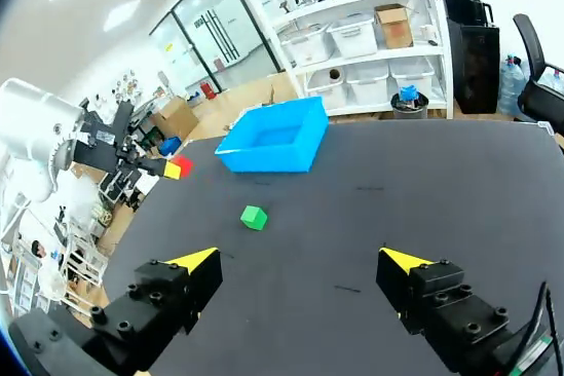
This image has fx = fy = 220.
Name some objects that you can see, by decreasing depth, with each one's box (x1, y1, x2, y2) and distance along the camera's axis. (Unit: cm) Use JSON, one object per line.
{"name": "cardboard box", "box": [150, 97, 198, 142], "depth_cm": 291.6}
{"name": "clear plastic storage box", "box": [306, 68, 347, 111], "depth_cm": 152.7}
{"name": "clear plastic storage box", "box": [346, 61, 389, 106], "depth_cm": 135.3}
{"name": "clear plastic storage box", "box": [389, 57, 435, 99], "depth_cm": 125.7}
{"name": "clear plastic storage box", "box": [281, 24, 334, 67], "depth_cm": 123.9}
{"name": "trash can", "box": [391, 86, 428, 119], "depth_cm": 120.7}
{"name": "clear plastic storage box", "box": [328, 13, 378, 58], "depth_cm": 107.8}
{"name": "cardboard box", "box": [375, 4, 413, 48], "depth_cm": 94.0}
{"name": "blue plastic bin", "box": [215, 97, 329, 173], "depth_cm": 53.0}
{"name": "green cube", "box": [240, 205, 268, 231], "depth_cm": 35.0}

